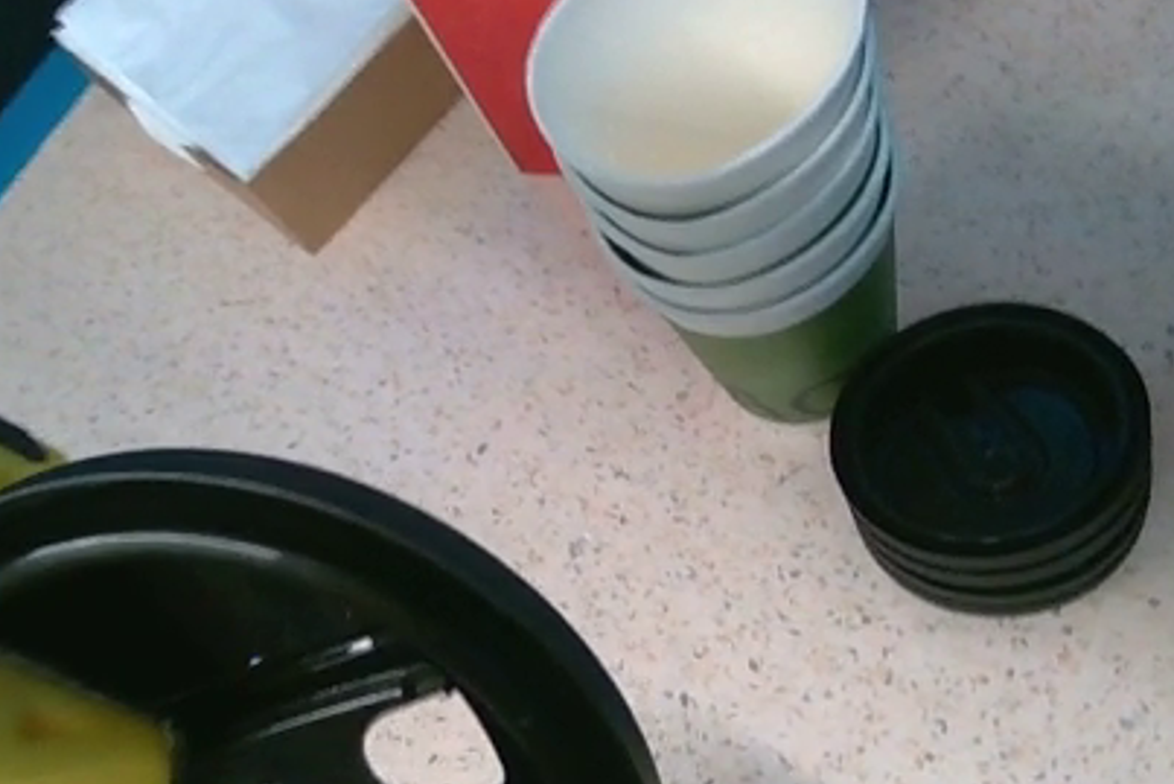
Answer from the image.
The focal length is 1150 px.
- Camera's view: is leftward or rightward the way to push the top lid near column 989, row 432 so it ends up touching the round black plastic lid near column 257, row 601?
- Leftward.
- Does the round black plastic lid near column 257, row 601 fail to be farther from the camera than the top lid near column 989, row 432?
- Yes.
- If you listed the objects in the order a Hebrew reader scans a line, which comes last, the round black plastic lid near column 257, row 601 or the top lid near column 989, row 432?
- The round black plastic lid.
